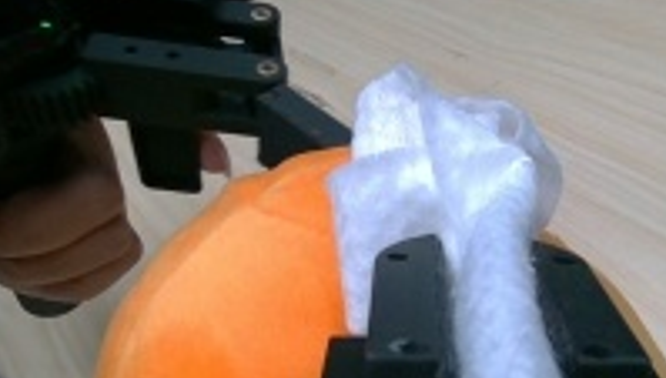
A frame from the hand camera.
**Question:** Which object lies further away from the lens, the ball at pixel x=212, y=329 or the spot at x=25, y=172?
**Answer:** The spot at x=25, y=172.

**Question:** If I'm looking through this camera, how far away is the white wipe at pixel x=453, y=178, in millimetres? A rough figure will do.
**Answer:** About 129 mm.

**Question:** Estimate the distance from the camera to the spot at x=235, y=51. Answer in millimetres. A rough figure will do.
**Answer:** About 205 mm.

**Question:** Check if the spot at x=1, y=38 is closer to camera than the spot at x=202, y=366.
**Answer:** No.

